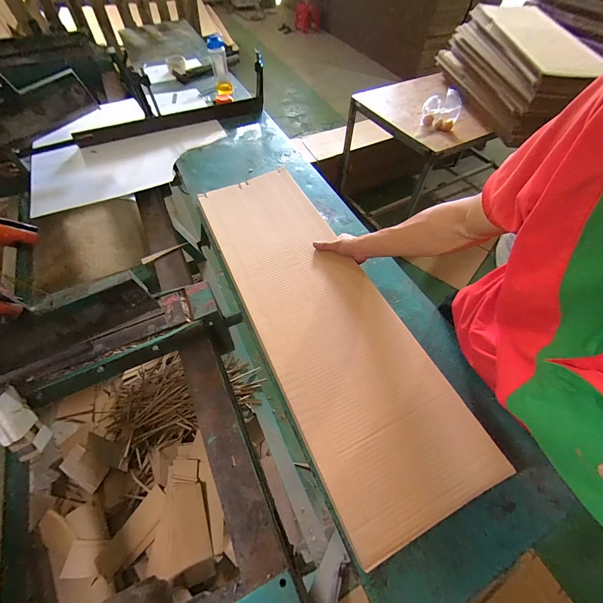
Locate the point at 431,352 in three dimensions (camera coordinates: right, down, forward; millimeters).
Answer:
(276, 107, 612)

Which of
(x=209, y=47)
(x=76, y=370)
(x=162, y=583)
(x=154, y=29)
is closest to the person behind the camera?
(x=76, y=370)

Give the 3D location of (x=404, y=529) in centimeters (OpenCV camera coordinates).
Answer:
(15.0, 33.1, 42.0)

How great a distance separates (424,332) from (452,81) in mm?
1566

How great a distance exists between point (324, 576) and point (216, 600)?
34.7 cm

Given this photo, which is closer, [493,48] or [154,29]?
[493,48]

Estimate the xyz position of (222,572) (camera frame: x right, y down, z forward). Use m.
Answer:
(-0.243, 0.833, 0.889)

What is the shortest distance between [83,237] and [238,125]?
1.366 metres

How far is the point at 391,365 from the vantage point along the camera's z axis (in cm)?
55.8

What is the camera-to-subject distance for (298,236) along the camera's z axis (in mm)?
746

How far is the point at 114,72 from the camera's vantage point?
1462 millimetres

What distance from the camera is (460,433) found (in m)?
0.491

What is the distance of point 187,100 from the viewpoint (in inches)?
47.97

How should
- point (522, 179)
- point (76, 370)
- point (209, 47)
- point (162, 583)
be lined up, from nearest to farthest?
point (522, 179) → point (76, 370) → point (162, 583) → point (209, 47)

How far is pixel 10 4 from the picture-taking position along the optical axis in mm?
1342

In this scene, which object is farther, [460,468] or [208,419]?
[208,419]

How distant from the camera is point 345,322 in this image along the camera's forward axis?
610 mm

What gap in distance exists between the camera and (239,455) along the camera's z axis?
0.564 metres

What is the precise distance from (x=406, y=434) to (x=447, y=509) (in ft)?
0.363

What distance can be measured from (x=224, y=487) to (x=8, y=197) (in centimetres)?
115.6

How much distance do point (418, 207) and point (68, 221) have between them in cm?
224.6

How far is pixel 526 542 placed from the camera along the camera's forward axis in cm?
43.7

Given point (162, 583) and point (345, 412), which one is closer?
point (345, 412)
